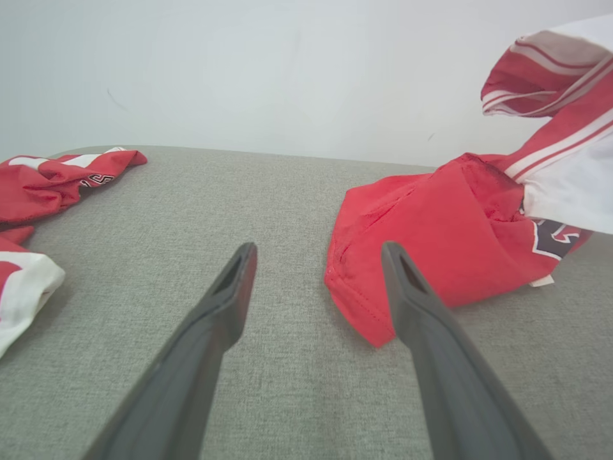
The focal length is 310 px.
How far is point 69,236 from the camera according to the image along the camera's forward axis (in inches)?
9.89

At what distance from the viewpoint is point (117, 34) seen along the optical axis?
1.673ft

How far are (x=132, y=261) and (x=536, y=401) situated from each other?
27.6 cm

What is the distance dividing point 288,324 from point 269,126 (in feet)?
1.558

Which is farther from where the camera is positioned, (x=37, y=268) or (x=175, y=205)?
(x=175, y=205)

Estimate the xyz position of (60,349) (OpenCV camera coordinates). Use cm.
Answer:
(-13.9, 6.7, 17.1)

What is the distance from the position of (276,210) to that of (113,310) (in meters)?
0.152

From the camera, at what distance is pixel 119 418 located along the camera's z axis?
5.5cm

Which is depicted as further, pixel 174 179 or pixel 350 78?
pixel 350 78

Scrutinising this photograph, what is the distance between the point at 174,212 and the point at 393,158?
0.469 metres

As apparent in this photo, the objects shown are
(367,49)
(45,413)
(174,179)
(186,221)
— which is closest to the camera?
(45,413)

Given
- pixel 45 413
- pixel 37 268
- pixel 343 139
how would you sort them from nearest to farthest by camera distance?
pixel 45 413, pixel 37 268, pixel 343 139

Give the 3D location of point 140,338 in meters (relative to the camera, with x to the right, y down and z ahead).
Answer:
(-0.097, 0.064, 0.178)

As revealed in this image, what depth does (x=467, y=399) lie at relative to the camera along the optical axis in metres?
0.058

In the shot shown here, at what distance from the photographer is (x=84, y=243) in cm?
24.3

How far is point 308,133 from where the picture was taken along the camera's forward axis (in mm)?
597

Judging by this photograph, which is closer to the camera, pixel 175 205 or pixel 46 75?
pixel 175 205

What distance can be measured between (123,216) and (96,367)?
0.147 m

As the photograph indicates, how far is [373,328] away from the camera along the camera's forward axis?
0.582 ft

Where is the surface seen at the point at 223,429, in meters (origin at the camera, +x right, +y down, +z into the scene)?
(-0.040, 0.097, 0.145)

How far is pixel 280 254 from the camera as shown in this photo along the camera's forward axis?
24.0 cm

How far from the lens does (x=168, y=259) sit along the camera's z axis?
0.231m
